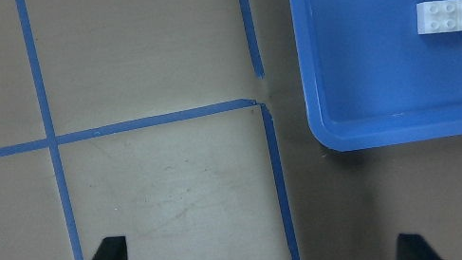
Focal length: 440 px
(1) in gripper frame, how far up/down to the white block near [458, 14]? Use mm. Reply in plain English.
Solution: Go 95 millimetres up.
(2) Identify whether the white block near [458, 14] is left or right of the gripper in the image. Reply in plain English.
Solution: Pretty sure it's right.
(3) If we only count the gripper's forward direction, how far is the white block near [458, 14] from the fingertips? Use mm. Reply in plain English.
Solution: 292 millimetres in the pointing direction.
